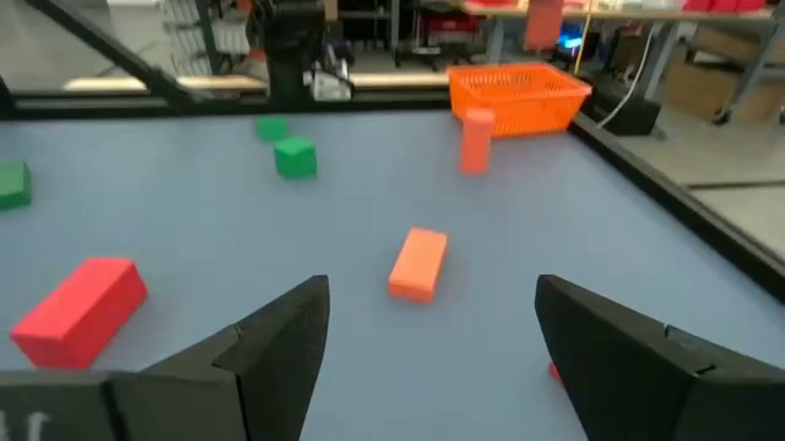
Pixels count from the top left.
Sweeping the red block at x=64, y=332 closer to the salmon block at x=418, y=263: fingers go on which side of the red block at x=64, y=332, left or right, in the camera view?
left
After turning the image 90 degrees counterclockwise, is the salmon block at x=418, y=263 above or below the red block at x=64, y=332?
above
